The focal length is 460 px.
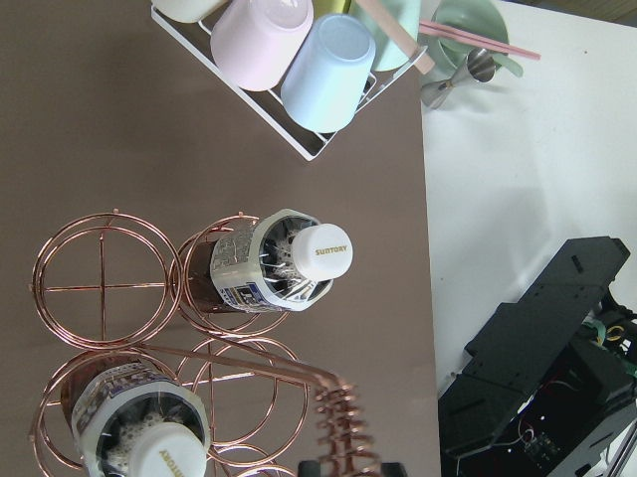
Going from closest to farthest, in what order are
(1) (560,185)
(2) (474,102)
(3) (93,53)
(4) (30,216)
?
(4) (30,216)
(3) (93,53)
(2) (474,102)
(1) (560,185)

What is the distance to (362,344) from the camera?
548 mm

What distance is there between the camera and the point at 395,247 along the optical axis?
0.571 meters

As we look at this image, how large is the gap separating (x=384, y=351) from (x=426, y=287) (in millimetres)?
96

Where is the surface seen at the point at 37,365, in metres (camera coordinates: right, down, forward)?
(-0.268, 0.118, 0.438)

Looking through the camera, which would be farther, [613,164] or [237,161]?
[613,164]

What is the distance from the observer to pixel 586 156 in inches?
32.55

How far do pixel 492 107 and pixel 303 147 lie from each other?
393mm

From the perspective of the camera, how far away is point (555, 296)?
0.639 metres

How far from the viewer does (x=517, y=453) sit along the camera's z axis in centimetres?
59.2

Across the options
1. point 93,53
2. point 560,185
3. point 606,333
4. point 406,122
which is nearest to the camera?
point 93,53

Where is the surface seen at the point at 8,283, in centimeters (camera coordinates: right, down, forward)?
(-29.3, 4.0, 43.5)

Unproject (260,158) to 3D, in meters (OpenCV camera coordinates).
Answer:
(-0.067, -0.094, 0.525)

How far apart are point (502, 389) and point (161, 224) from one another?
448 mm

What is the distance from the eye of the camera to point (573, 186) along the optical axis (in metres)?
0.811

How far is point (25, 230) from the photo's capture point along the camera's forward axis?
443 mm

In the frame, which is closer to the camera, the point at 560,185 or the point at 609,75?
the point at 560,185

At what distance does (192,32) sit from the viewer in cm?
51.0

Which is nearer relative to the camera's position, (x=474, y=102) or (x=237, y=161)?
(x=237, y=161)

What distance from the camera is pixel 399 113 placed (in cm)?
58.7

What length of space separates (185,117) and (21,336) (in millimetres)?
270

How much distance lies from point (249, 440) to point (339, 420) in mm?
384

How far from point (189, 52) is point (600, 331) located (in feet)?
2.177
